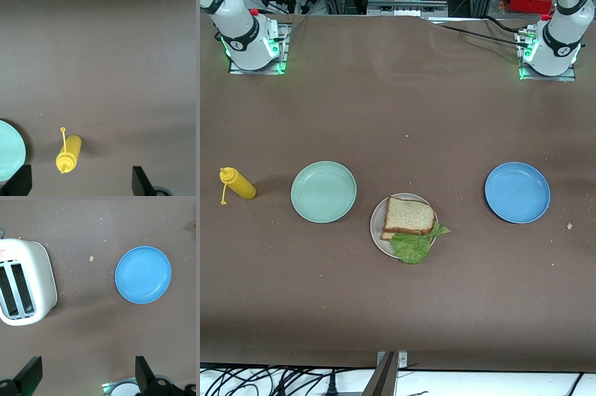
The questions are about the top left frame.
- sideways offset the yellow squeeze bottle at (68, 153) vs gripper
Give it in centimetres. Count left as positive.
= 4.6
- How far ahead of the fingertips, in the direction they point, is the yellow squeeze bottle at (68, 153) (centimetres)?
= 21.8
